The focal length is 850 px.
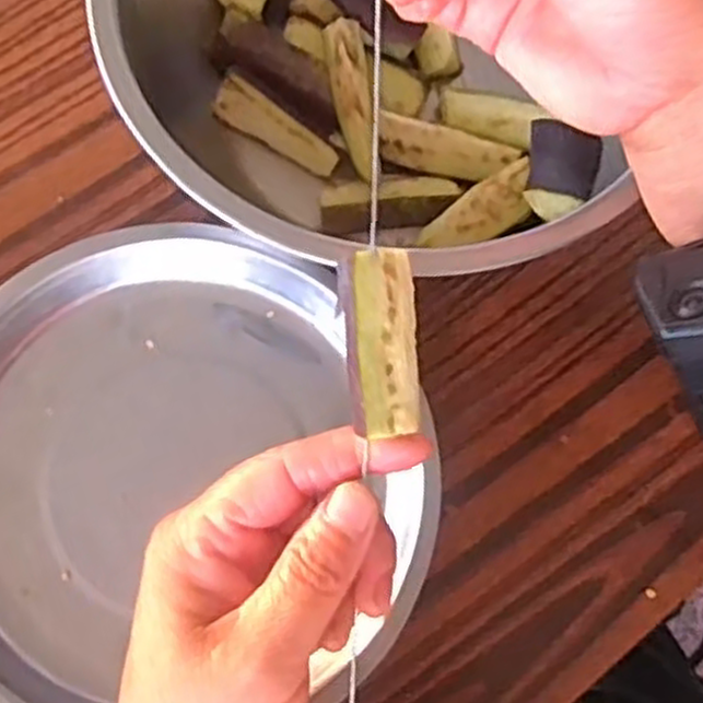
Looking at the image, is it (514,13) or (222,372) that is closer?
(514,13)

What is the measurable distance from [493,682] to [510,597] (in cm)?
3.1

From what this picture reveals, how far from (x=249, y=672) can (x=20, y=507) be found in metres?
0.137

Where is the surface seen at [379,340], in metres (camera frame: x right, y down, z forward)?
(0.007, -0.003, 0.227)

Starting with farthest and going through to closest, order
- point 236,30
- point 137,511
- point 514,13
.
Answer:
point 236,30 > point 137,511 > point 514,13

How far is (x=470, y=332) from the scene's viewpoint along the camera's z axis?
0.346 metres

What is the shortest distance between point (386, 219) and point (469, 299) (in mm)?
47

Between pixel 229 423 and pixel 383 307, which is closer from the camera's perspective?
pixel 383 307

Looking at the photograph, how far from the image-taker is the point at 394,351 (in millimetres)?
230

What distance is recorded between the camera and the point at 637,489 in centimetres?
33.1

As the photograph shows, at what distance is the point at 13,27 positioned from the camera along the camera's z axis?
367mm

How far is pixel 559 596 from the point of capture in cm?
32.0

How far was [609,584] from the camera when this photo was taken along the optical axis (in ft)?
1.055

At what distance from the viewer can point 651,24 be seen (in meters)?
0.211

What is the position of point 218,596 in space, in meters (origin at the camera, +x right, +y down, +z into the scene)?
(-0.037, 0.067, 0.231)

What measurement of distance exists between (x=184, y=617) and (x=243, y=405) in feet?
0.389

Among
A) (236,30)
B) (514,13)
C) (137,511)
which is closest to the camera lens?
(514,13)

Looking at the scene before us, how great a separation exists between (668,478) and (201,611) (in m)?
0.194

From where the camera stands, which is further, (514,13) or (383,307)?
(514,13)

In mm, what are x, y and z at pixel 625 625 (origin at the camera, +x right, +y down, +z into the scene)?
(101, 101, 318)

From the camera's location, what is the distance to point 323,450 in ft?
0.778

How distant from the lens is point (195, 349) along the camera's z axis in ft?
1.094

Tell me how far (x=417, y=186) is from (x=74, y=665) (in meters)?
0.223
